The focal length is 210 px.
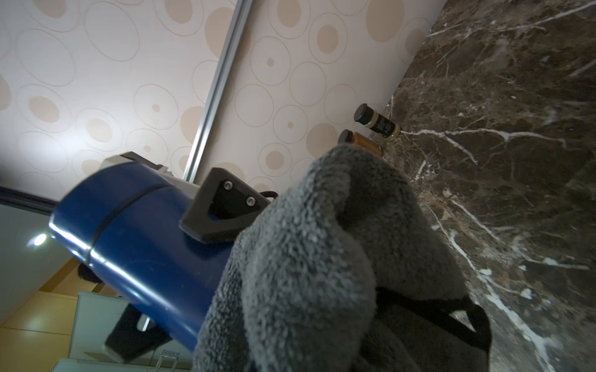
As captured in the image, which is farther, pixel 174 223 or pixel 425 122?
pixel 425 122

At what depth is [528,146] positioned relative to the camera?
264 mm

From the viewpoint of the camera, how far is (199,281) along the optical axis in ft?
0.337

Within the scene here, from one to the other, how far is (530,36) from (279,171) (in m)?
0.561

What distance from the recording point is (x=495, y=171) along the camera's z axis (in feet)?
0.944

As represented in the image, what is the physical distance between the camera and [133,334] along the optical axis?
112 millimetres

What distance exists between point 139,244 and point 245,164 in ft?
1.780

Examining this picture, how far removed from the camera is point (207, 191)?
128 millimetres

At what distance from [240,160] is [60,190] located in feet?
1.670

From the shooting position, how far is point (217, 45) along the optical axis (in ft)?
1.655

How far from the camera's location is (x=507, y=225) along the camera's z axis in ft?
0.845

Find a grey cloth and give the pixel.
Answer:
[322, 257]

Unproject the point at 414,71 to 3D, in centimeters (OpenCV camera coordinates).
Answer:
(29.0, -26.0, 50.9)

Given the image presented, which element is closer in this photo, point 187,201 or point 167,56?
point 187,201

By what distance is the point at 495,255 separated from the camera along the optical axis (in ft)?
0.849

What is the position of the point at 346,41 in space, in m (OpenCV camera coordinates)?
(0.131, -0.351, 0.544)

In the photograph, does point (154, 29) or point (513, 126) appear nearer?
point (513, 126)

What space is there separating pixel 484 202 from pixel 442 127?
6.20 inches
